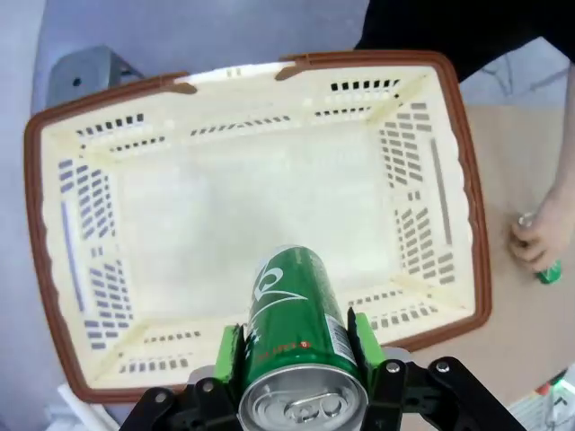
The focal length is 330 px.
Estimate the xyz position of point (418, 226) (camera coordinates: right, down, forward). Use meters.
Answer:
(0.162, 0.005, 0.362)

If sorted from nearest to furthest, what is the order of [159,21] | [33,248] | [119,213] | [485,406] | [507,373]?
1. [485,406]
2. [33,248]
3. [119,213]
4. [507,373]
5. [159,21]

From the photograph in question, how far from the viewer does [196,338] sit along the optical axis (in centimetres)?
35.6

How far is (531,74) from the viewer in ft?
4.341

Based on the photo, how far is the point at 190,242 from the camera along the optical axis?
1.400ft

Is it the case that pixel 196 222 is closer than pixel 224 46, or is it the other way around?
pixel 196 222

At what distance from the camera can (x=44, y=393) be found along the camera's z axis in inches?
18.11

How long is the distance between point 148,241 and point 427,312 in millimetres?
355

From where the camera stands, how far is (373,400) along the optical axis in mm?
82

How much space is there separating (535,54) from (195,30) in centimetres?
192.7

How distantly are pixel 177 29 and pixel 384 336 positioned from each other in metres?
1.315

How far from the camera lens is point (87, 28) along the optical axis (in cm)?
102.6

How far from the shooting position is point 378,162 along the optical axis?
44.7 cm

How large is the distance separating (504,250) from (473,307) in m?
0.353

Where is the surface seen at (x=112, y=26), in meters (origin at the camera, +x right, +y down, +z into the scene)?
(-0.700, -0.815, 1.051)

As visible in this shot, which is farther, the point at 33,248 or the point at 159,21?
the point at 159,21

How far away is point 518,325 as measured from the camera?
0.529 m
